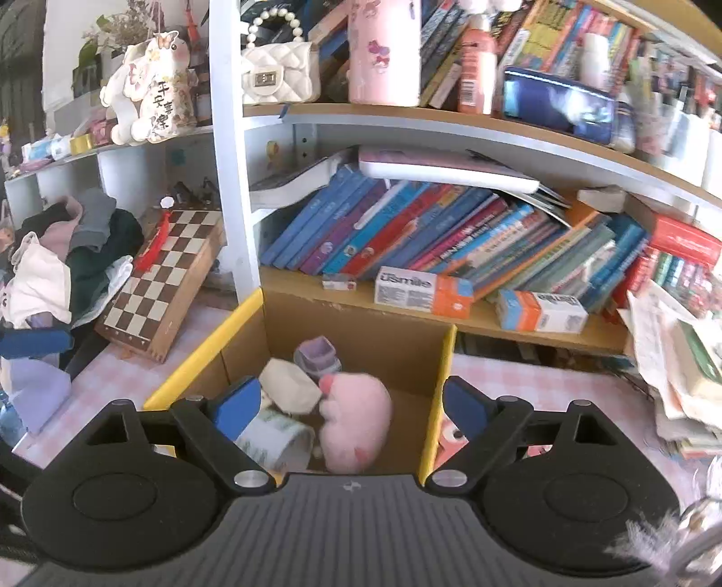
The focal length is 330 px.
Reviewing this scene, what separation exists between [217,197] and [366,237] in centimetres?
39.6

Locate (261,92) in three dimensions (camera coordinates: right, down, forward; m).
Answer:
(-0.115, -0.272, 0.372)

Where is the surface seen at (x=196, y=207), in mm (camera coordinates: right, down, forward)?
(-278, -168, 556)

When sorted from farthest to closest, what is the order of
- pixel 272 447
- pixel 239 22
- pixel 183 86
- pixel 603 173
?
pixel 603 173, pixel 183 86, pixel 239 22, pixel 272 447

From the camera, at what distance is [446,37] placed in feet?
1.09

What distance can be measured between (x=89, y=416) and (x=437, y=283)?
54.8cm

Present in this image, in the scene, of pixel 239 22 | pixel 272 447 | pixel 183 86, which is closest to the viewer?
pixel 272 447

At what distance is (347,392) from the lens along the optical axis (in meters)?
0.32

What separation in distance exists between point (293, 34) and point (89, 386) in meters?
0.58

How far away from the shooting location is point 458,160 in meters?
0.42

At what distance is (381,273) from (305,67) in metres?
0.32

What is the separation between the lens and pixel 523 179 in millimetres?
332

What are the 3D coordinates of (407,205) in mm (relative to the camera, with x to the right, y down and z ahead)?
(86, -139, 479)

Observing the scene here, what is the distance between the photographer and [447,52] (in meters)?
0.35

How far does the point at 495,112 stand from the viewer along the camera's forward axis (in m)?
0.34

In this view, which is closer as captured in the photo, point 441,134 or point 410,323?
point 410,323

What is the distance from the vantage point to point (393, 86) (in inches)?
12.59

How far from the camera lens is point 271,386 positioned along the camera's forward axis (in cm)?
31.7

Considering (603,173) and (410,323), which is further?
(603,173)

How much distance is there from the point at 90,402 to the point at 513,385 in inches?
23.90

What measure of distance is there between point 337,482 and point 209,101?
1.960 ft

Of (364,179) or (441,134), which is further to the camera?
(441,134)

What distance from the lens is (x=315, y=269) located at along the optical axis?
575 mm
